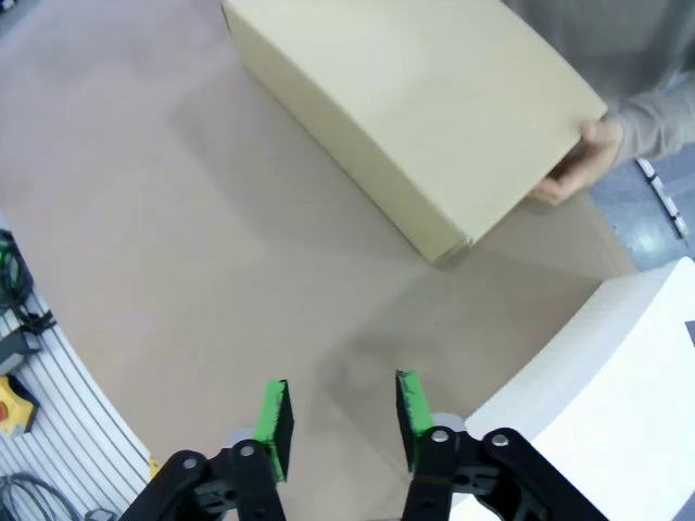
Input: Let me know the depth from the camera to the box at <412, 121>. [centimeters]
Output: Approx. 27.1 cm
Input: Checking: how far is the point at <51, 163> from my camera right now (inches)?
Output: Approx. 18.3 in
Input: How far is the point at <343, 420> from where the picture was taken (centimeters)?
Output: Approx. 38.7 cm
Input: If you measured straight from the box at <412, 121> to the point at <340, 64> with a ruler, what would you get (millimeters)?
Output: Approx. 73 mm
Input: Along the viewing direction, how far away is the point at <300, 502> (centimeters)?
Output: Approx. 38.7 cm
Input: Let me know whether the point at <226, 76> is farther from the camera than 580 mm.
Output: No
